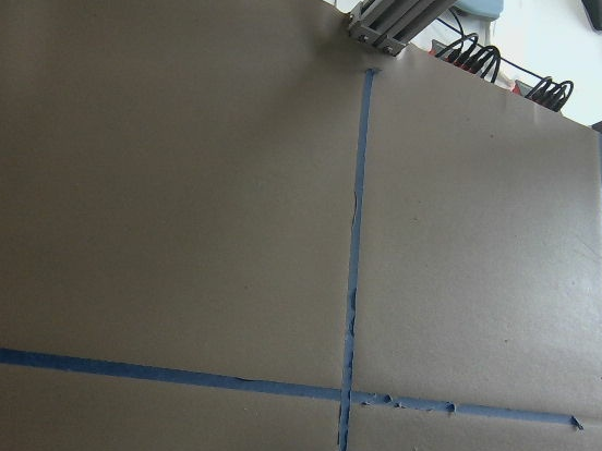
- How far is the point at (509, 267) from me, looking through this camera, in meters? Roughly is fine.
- about 0.59 meters
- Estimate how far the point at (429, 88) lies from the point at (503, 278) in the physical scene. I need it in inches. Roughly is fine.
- about 9 inches
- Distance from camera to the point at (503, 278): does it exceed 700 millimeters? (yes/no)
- no
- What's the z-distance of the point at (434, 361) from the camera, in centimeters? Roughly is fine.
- about 51 centimeters
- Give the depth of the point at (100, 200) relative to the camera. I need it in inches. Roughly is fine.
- about 16 inches
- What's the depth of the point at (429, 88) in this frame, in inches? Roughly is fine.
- about 23 inches
